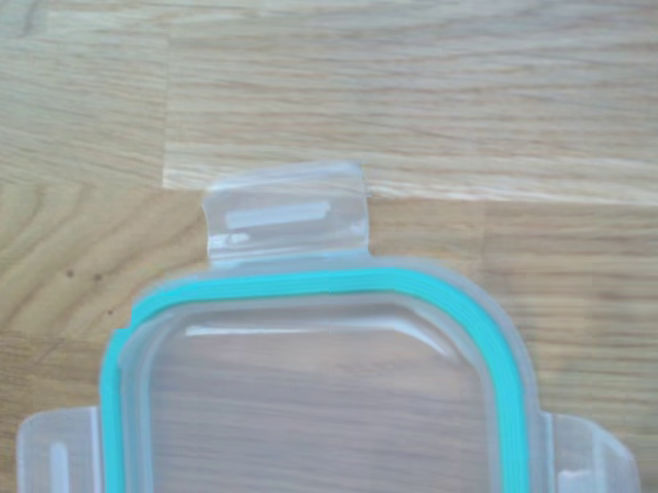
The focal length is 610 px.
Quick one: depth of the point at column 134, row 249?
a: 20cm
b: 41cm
a: 20cm

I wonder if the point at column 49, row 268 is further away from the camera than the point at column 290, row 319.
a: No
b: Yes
b: Yes

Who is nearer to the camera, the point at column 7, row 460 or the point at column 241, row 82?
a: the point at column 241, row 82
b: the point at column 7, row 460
a: the point at column 241, row 82

